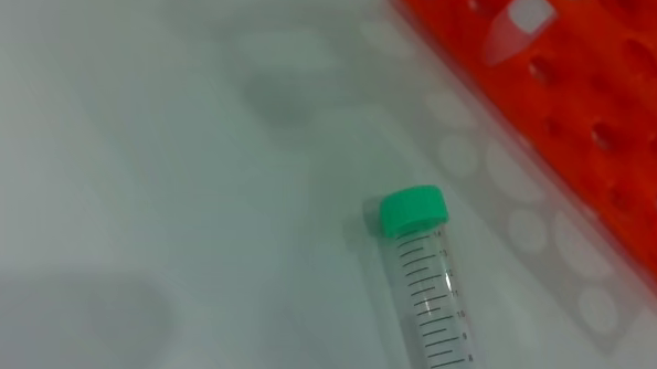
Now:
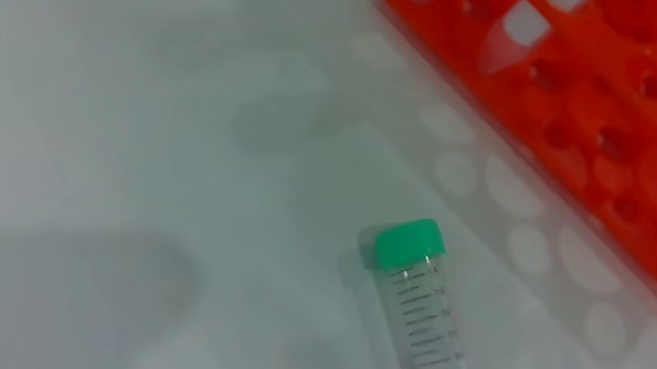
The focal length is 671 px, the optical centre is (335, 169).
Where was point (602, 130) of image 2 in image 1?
[596, 127]
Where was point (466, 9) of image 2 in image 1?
[471, 6]
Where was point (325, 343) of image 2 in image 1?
[328, 301]
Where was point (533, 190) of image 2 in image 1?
[531, 178]
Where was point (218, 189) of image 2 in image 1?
[230, 149]
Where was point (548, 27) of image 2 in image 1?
[551, 11]
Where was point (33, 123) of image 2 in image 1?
[57, 72]
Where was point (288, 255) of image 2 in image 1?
[295, 216]
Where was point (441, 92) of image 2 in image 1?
[445, 80]
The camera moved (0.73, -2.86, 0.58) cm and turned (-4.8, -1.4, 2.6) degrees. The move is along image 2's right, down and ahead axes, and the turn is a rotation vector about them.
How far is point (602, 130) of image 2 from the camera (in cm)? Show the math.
In image 1: (596, 127)
Lens distortion: small
Corrected for the turn = (596, 127) rotated by (4.8, 1.4, -2.6) degrees = (614, 57)
Disparity in y = 57 - 130 = -73 px
Pixels from centre = 57 - 169 = -112 px
Depth = (focal length * move down - pixels from centre * move ahead) / disparity = (671 * (-2.86) - (-112) * 0.58) / (-73) = (-1919.06 - (-64.96)) / (-73) = -1854.1 / (-73) = 25.4 cm
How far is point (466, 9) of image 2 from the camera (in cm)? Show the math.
In image 1: (471, 6)
Lens distortion: small
Corrected for the turn = (471, 6) rotated by (4.8, 1.4, -2.6) degrees = (483, -63)
Disparity in y = -63 - 9 = -72 px
Pixels from centre = -63 - 169 = -232 px
Depth = (focal length * move down - pixels from centre * move ahead) / disparity = (671 * (-2.86) - (-232) * 0.58) / (-72) = (-1919.06 - (-134.56)) / (-72) = -1784.5 / (-72) = 24.8 cm
